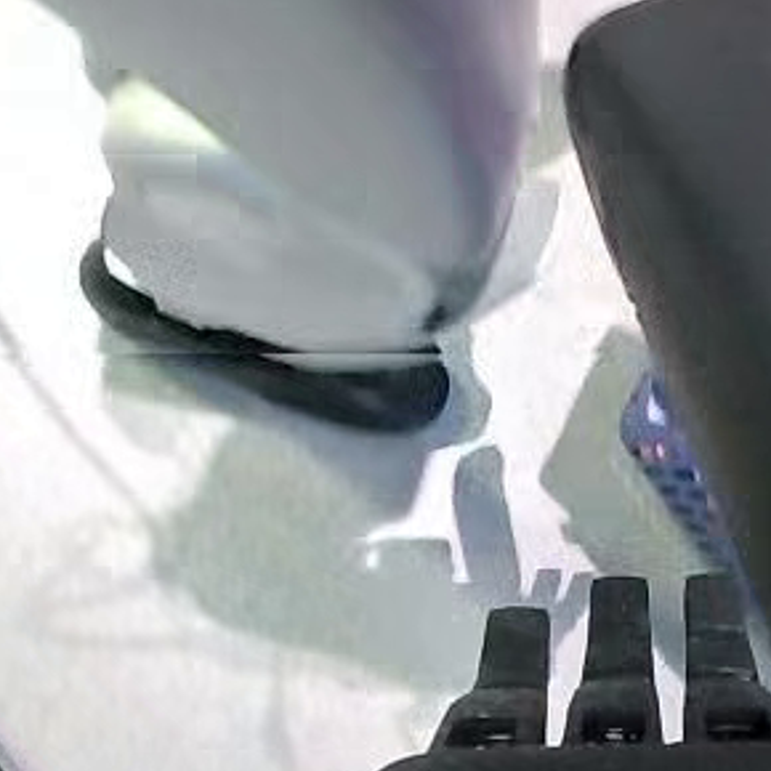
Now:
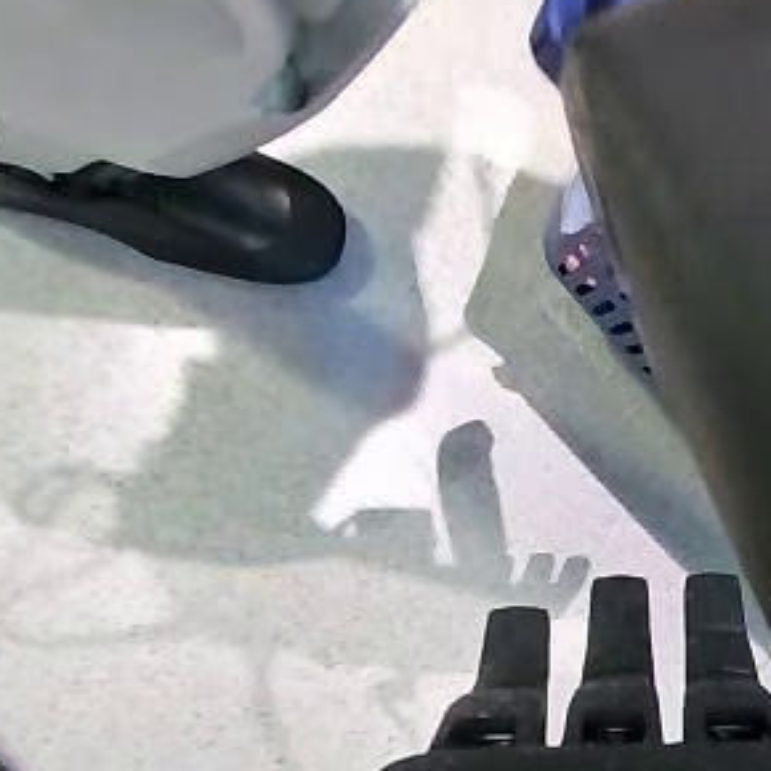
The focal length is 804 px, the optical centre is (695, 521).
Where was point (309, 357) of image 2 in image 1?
[397, 499]
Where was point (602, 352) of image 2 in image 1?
[660, 516]
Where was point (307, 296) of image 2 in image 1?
[403, 443]
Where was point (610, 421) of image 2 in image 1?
[660, 575]
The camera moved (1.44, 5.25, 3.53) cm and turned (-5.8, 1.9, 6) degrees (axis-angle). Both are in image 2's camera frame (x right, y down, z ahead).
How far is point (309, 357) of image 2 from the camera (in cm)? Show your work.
In image 1: (397, 499)
Lens distortion: small
With the camera's turn undone = (397, 499) rotated by (5.8, -1.9, -6) degrees = (359, 450)
Shift in y = 450 - 357 = 93 px
Pixels from centre = 450 - 521 = -71 px
Depth = (focal length * move down - pixels from centre * move ahead) / shift = (804 * 5.25 - (-71) * 3.53) / 93 = (4221 - (-250.63)) / 93 = 4471.63 / 93 = 48.1 cm
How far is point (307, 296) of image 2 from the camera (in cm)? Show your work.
In image 1: (403, 443)
Lens distortion: small
With the camera's turn undone = (403, 443) rotated by (5.8, -1.9, -6) degrees = (357, 392)
Shift in y = 392 - 296 = 96 px
Pixels from centre = 392 - 521 = -129 px
Depth = (focal length * move down - pixels from centre * move ahead) / shift = (804 * 5.25 - (-129) * 3.53) / 96 = (4221 - (-455.37)) / 96 = 4676.37 / 96 = 48.7 cm
